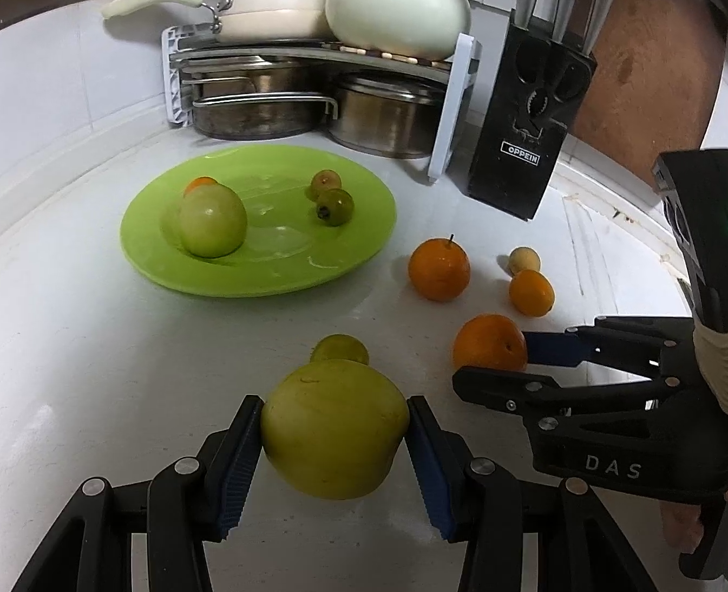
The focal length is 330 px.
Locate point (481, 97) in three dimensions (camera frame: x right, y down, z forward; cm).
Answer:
(18.8, -30.9, 42.7)

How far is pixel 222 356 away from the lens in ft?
0.55

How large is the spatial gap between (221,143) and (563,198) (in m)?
0.49

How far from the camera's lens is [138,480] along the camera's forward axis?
10.9cm

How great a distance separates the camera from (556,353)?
0.16 metres

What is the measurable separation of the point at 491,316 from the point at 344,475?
12.0 cm

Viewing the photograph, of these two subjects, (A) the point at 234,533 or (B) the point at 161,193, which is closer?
(A) the point at 234,533

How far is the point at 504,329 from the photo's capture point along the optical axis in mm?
163

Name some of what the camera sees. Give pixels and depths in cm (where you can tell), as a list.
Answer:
- pale round fruit (525, 260): 24.4 cm
- small orange fruit (201, 181)
- white counter (40, 383)
- large yellow-green apple (332, 427): 8.9 cm
- green apple (211, 220): 19.1 cm
- small green fruit (340, 348): 15.4 cm

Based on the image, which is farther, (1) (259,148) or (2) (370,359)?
(1) (259,148)

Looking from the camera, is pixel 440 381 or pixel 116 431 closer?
pixel 116 431

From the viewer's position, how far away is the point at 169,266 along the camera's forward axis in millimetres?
185

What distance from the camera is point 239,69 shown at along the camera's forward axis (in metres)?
0.30

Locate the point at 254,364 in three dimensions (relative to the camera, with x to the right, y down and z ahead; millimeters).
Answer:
(-58, 36, 167)

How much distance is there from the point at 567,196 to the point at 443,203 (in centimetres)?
26.0

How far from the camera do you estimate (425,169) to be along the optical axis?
1.251ft

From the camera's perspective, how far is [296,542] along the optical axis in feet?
0.36

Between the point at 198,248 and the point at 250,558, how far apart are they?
18.0 centimetres
